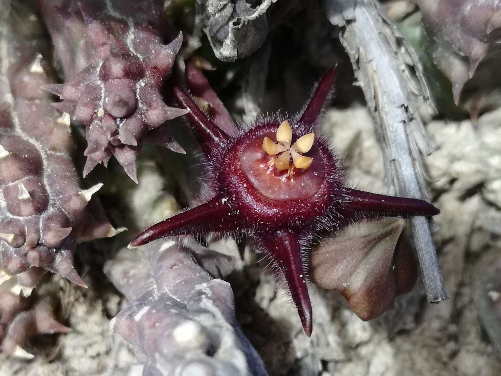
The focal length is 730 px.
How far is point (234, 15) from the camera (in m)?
0.059
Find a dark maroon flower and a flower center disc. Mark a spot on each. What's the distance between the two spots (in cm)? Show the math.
Dark maroon flower: pixel (277, 188), depth ≈ 6.0 cm
Flower center disc: pixel (279, 178), depth ≈ 6.0 cm
Offset across the image ≈ 0.1 cm
Depth offset = 6.0 − 6.0 = 0.0 cm
Total distance = √(offset across the image² + depth offset²) = √(0.1² + 0.0²) = 0.1 cm
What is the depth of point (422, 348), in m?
0.078
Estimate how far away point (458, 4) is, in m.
0.061
